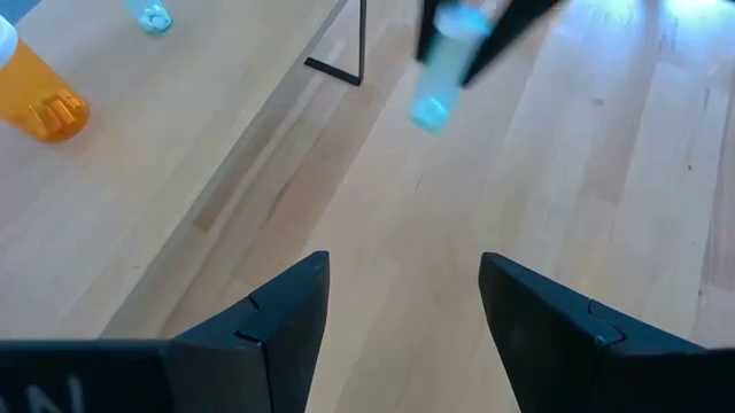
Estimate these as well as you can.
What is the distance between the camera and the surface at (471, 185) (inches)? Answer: The camera is 15.9 inches from the surface at (471, 185).
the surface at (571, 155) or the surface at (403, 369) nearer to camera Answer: Pretty sure it's the surface at (403, 369).
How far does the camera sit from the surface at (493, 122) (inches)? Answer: I'd say 17.1 inches.
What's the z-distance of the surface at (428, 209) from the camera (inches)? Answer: About 15.4 inches.
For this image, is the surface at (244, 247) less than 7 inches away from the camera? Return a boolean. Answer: false
